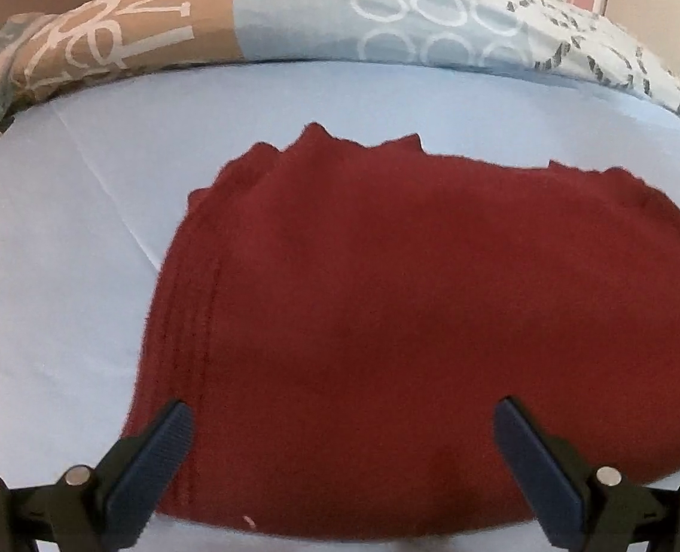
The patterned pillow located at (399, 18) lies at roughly 18.6 in from the camera.
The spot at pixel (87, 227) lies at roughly 9.9 in from the camera.
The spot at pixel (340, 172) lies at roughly 9.3 in from the camera.
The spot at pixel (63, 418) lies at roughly 5.6 in from the camera.
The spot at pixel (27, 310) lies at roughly 7.4 in from the camera.
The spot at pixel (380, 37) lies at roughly 19.2 in from the camera.
